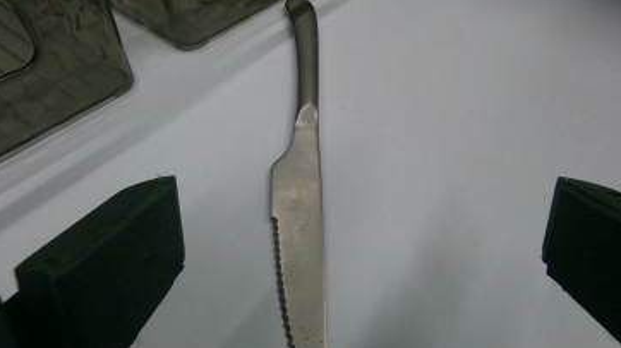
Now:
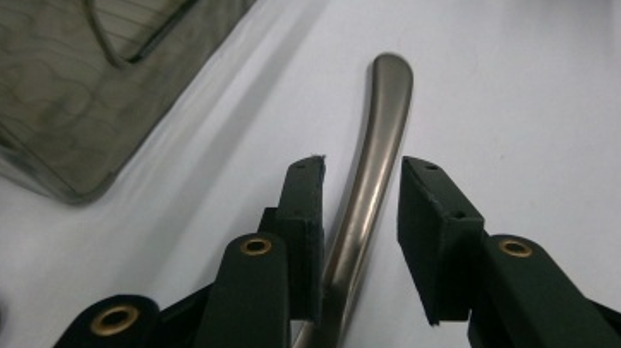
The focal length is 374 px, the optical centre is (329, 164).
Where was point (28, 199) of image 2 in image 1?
[158, 43]
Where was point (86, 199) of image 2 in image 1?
[188, 48]
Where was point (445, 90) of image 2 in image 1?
[430, 44]
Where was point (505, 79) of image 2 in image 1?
[479, 48]
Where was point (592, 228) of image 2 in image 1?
[510, 132]
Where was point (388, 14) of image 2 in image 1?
[406, 1]
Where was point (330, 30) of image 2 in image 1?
[362, 2]
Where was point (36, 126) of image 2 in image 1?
out of view
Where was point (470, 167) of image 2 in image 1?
[432, 84]
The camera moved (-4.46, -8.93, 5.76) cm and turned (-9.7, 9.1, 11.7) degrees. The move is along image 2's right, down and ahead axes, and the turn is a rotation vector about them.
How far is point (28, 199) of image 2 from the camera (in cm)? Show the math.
Match in image 1: (158, 43)
Lens distortion: small
Without the rotation = (158, 43) rotated by (9.7, -9.1, -11.7) degrees = (32, 4)
Disparity in y = 4 − 199 = -195 px
Pixels from centre = 4 − 164 = -160 px
Depth = (focal length × move down − pixels from centre × move ahead) ÷ disparity = (374 × (-8.93) − (-160) × 5.76) ÷ (-195) = (-3339.82 − (-921.6)) ÷ (-195) = -2418.22 ÷ (-195) = 12.4 cm
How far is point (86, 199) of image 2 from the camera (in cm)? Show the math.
Match in image 1: (188, 48)
Lens distortion: small
Without the rotation = (188, 48) rotated by (9.7, -9.1, -11.7) degrees = (71, 4)
Disparity in y = 4 − 199 = -195 px
Pixels from centre = 4 − 164 = -160 px
Depth = (focal length × move down − pixels from centre × move ahead) ÷ disparity = (374 × (-8.93) − (-160) × 5.76) ÷ (-195) = (-3339.82 − (-921.6)) ÷ (-195) = -2418.22 ÷ (-195) = 12.4 cm
